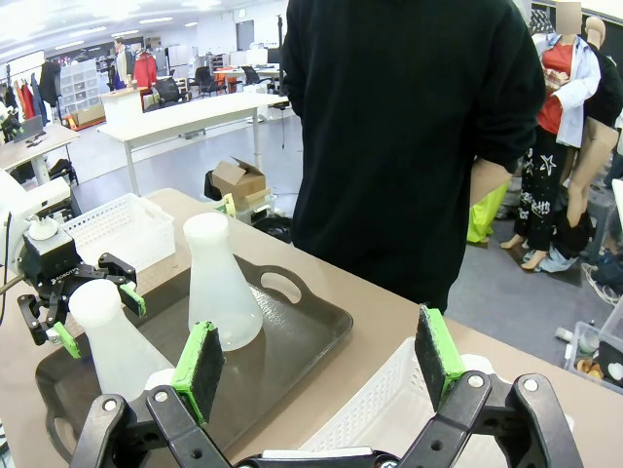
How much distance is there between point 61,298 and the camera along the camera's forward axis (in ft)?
1.020

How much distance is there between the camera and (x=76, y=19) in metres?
4.034

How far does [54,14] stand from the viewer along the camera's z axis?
12.274 feet

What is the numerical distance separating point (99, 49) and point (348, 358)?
6.494 meters

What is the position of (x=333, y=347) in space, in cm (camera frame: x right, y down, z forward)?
(2.7, 13.4, 43.9)

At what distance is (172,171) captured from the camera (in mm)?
3545

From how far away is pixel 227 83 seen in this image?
5359 millimetres

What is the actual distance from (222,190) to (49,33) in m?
5.130

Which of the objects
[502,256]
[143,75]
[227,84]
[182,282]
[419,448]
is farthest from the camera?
[227,84]

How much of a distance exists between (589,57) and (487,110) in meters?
1.305

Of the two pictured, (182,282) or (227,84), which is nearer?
(182,282)

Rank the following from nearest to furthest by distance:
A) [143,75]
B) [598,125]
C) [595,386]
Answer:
[595,386]
[598,125]
[143,75]

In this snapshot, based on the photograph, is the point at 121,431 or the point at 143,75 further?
the point at 143,75

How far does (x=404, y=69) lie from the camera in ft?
1.394

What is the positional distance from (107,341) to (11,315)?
44.2 cm

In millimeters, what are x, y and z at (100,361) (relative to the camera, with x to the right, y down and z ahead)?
(-200, 112, 279)

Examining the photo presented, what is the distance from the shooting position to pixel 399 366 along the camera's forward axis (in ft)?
1.184

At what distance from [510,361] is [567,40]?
1.598 metres

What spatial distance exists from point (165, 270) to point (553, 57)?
1762 mm

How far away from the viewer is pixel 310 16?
482 mm

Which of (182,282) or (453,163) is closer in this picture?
(453,163)

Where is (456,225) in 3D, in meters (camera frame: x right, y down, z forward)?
(0.243, -0.028, 0.563)

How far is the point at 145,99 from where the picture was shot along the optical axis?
4700 mm
